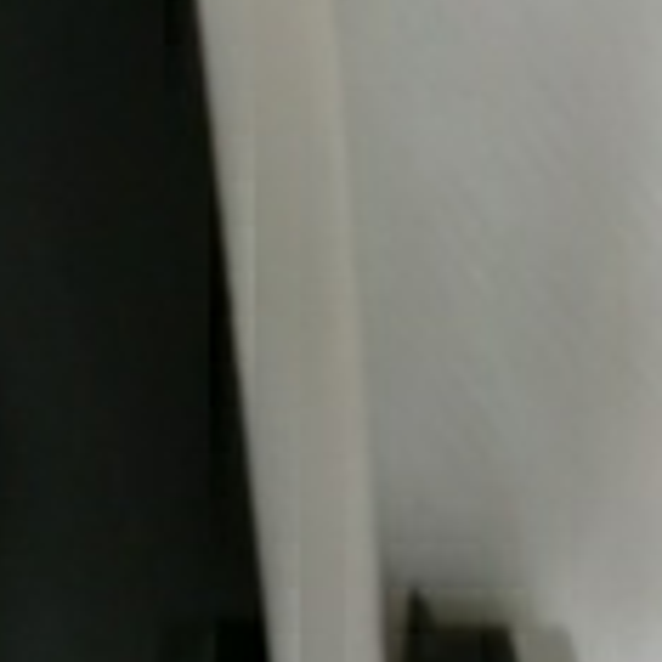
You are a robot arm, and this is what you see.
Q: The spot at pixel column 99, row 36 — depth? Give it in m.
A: 0.097
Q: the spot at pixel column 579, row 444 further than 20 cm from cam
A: nope
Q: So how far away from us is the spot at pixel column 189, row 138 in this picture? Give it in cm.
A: 9.9
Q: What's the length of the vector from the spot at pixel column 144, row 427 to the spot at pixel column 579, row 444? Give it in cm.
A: 5.0
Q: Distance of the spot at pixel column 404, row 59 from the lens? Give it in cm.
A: 9.5
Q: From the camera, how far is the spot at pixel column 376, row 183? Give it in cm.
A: 9.8
